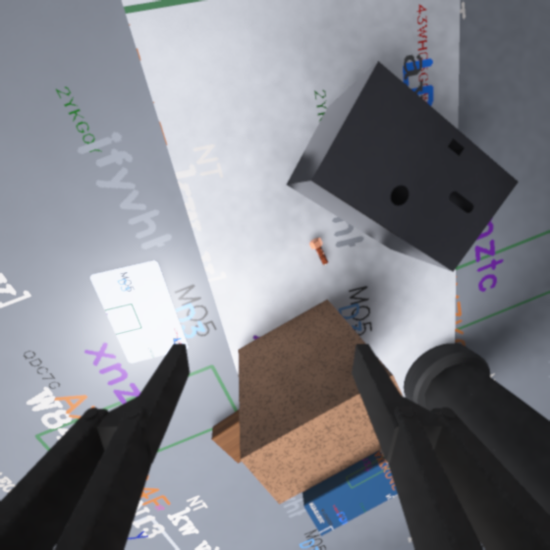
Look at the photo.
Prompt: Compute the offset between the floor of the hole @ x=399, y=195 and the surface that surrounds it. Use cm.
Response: 1.7 cm

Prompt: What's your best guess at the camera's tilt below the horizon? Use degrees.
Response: 71 degrees

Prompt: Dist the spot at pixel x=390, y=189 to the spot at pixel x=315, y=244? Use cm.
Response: 8.1 cm

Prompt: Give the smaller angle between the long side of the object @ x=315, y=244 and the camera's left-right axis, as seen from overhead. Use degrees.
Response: 62 degrees

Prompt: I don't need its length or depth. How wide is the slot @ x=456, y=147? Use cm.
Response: 0.5 cm

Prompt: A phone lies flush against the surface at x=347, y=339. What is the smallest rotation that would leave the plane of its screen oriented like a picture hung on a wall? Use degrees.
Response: 0 degrees

